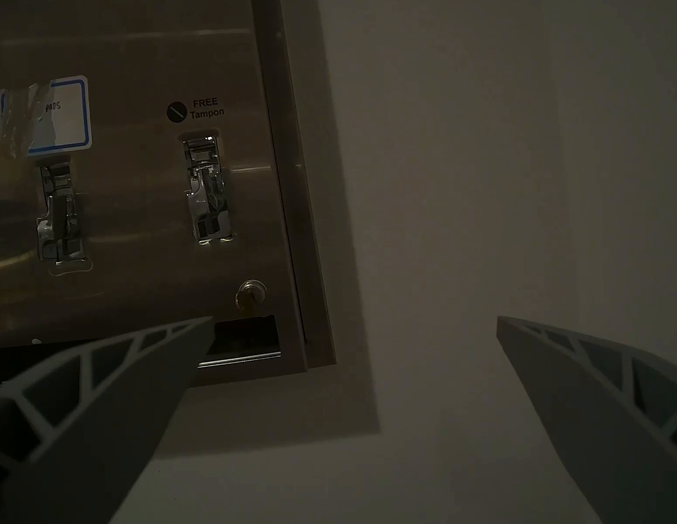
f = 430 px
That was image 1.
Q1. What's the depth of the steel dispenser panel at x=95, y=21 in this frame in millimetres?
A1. 301

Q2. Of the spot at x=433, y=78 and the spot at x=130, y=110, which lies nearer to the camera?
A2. spot at x=130, y=110

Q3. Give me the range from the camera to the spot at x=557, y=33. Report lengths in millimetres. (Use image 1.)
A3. 358

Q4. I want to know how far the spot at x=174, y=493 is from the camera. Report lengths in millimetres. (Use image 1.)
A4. 437

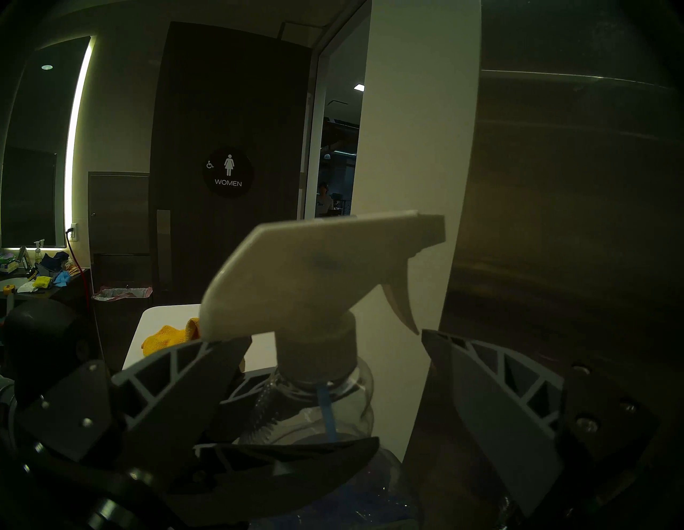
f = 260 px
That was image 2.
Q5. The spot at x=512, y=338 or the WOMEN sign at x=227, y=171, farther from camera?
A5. WOMEN sign at x=227, y=171

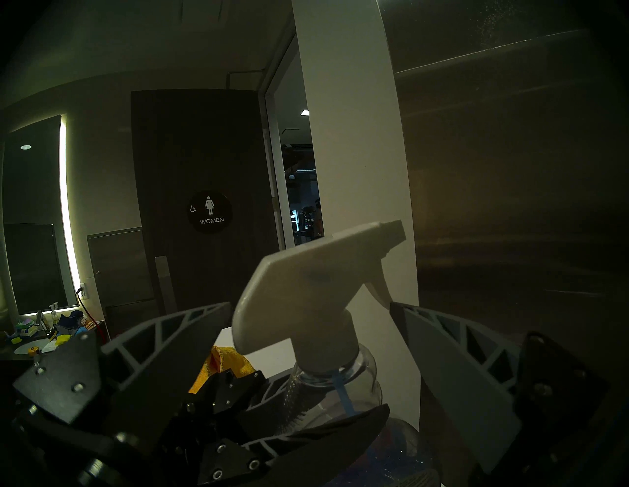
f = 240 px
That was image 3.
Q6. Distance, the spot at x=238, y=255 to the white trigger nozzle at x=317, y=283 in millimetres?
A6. 1719

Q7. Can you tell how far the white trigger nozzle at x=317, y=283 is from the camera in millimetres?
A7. 98

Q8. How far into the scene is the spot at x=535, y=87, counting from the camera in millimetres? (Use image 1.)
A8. 370

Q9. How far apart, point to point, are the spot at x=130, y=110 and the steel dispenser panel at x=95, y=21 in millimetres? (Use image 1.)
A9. 80

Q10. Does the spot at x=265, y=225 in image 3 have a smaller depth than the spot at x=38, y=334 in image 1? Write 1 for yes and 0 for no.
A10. 0

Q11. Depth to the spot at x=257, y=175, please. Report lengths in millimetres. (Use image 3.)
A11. 1778

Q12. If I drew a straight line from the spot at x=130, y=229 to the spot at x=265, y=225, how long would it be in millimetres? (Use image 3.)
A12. 969

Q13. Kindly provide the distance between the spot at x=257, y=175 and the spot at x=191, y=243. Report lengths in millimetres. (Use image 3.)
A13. 684

